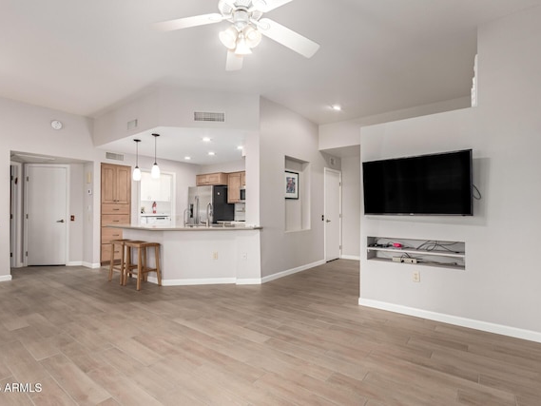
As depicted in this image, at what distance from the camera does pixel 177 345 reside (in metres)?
2.58

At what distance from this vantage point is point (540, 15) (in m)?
2.61

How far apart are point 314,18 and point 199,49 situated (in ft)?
4.47

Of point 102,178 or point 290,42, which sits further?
point 102,178

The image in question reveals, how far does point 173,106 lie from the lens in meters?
4.42

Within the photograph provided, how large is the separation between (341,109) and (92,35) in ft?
12.6

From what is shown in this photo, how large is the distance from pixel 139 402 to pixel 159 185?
6902 millimetres

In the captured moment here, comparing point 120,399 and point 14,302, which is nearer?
point 120,399

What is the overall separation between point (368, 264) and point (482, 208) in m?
1.37

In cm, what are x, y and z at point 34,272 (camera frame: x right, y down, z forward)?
(-451, 133, 568)

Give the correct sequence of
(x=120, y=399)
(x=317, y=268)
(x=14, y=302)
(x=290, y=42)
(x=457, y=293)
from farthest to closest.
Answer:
1. (x=317, y=268)
2. (x=14, y=302)
3. (x=457, y=293)
4. (x=290, y=42)
5. (x=120, y=399)

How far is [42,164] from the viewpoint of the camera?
6.28m

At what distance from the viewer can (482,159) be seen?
287 cm

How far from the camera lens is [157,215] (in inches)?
308

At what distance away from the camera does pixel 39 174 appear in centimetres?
629

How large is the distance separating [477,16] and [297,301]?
12.0ft

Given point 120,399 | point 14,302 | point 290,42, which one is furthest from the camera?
point 14,302

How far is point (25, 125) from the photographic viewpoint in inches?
206

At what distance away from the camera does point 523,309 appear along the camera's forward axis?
2637mm

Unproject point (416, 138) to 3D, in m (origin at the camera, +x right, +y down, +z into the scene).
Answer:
(1.70, -0.75, 3.30)

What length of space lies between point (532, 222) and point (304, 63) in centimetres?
296

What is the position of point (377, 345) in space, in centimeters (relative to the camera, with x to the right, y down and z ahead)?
(96, 126, 253)

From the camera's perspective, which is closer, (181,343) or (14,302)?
(181,343)
